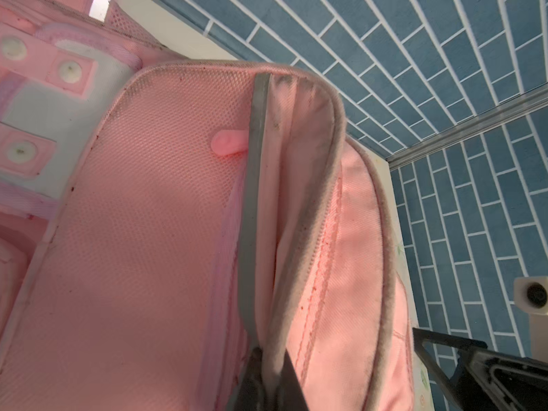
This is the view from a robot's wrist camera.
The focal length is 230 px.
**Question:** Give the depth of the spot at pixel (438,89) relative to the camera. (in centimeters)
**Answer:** 54 cm

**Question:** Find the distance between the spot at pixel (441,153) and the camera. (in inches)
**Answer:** 28 in

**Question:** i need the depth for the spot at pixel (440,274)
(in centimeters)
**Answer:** 64 cm

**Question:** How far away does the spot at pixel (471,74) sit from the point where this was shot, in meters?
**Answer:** 0.52 m

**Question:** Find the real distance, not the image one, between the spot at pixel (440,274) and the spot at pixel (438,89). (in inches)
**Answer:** 17 in

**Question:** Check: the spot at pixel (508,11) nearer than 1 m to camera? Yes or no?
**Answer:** yes

